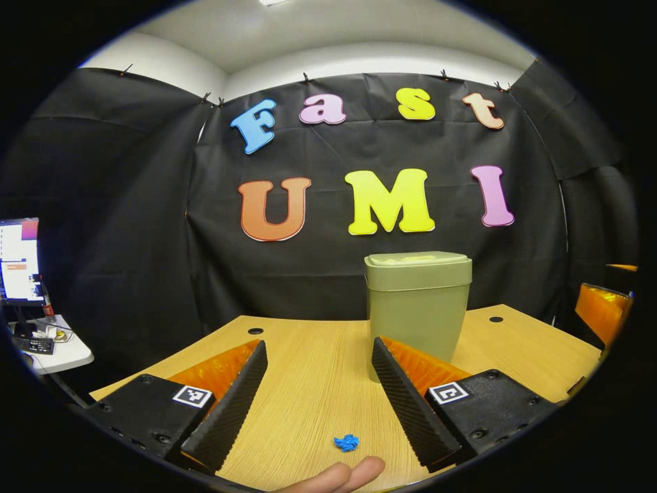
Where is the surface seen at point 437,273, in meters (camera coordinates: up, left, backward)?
(-0.047, -0.170, -0.308)

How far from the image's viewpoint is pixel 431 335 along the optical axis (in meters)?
0.319

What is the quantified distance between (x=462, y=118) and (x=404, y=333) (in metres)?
1.030

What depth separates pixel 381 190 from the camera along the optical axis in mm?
804

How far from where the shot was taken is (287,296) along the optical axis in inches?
31.61

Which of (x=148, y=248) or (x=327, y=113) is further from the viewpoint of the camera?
(x=327, y=113)

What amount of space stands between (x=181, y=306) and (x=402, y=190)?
102.9cm

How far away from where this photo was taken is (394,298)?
323mm

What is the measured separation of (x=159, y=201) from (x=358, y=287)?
34.34 inches

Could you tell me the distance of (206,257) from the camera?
81.0 centimetres

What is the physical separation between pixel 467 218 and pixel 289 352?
2.591 ft

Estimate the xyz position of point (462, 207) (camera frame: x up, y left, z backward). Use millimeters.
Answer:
(170, -512, -714)

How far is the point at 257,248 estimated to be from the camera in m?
0.814

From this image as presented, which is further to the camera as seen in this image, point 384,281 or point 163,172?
point 163,172

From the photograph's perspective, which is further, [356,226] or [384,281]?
[356,226]

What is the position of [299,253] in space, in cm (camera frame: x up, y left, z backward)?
(-3.0, 10.9, -81.1)

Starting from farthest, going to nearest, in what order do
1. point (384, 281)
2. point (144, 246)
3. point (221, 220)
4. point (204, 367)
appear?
point (221, 220) → point (144, 246) → point (384, 281) → point (204, 367)

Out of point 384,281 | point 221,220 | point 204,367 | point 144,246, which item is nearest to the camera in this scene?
point 204,367

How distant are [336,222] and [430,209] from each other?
1.212 feet

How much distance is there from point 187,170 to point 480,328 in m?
1.304

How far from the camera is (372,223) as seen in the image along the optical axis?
2.646 ft

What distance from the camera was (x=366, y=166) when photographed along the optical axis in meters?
0.824

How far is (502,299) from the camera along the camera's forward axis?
66.4cm
